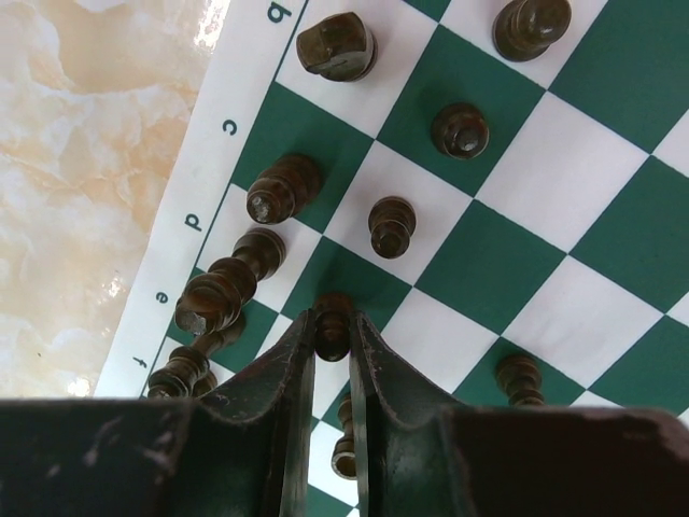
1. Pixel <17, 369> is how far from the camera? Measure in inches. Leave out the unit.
7.7
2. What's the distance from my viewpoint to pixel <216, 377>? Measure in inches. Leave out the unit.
7.1
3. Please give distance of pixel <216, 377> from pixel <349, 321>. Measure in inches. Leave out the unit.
3.0
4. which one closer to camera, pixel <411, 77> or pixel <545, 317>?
pixel <411, 77>
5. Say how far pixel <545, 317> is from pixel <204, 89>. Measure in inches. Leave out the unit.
5.5
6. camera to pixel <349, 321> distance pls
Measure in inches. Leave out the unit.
5.4
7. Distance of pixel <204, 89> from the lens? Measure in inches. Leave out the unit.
5.4
